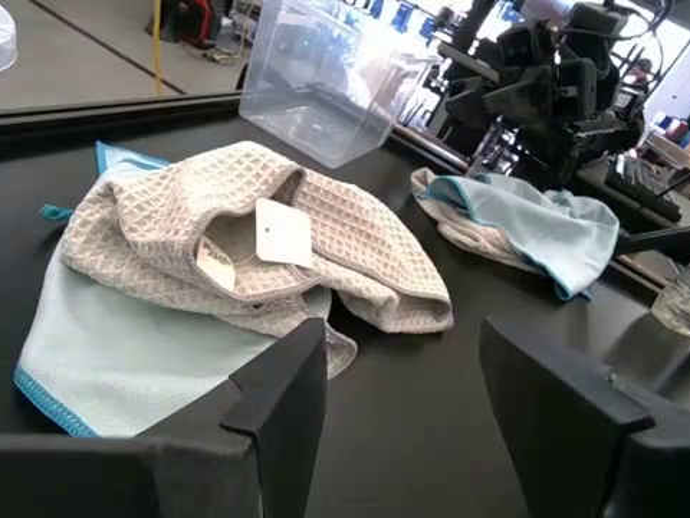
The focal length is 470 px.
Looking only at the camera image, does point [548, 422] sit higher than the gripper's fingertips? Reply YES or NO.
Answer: NO
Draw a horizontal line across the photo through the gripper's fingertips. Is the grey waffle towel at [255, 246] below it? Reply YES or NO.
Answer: NO
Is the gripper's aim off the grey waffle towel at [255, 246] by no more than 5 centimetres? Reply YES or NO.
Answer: NO
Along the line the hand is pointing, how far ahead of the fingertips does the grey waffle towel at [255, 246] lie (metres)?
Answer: 0.145
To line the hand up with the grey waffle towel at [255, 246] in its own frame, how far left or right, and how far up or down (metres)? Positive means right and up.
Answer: [-0.067, -0.022]
